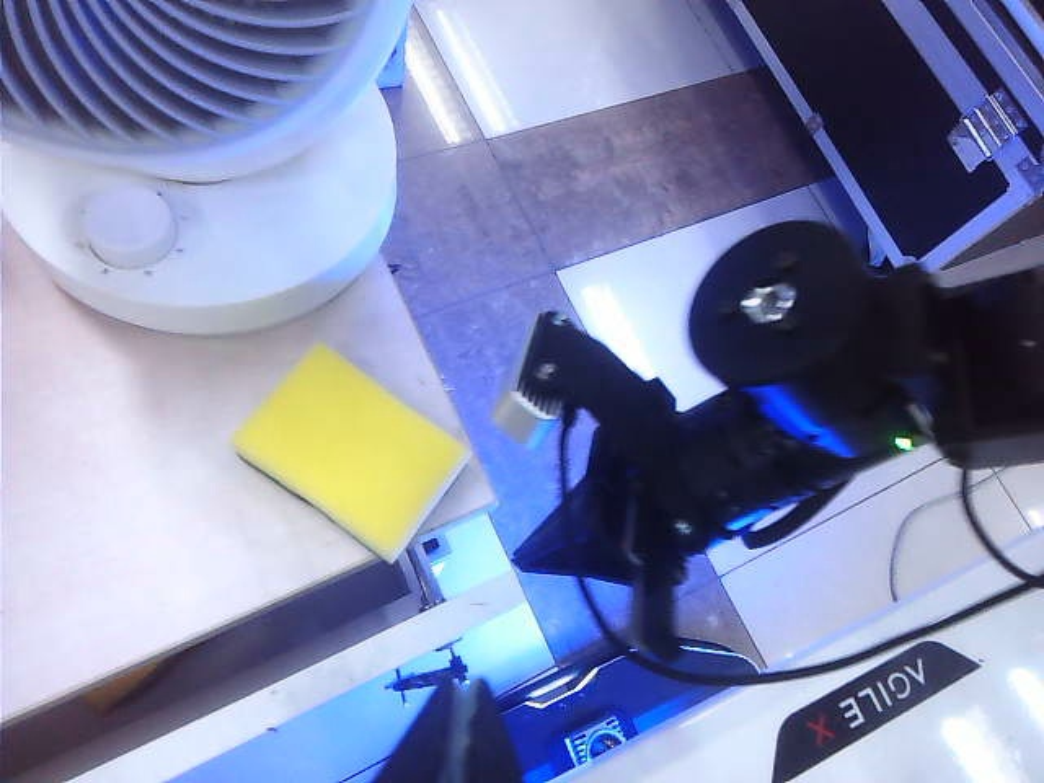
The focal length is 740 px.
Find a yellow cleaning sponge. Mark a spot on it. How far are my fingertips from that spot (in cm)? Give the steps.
Where the fingertips would meet: at (463, 690), depth ≈ 9.5 cm
Yellow cleaning sponge: at (331, 436), depth ≈ 37.2 cm
Ahead = object depth − fingertip depth = 37.2 − 9.5 = 27.7 cm
Right of the fingertips ≈ -9.3 cm
Down from the fingertips ≈ -1.6 cm
Straight-line distance = √(ahead² + right² + down²) = √(27.7² + (-9.3)² + (-1.6)²) = 29.3 cm
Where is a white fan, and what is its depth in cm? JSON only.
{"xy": [201, 145], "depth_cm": 27.4}
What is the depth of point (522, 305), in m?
1.32
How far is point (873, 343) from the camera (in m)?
0.23
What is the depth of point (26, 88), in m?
0.25
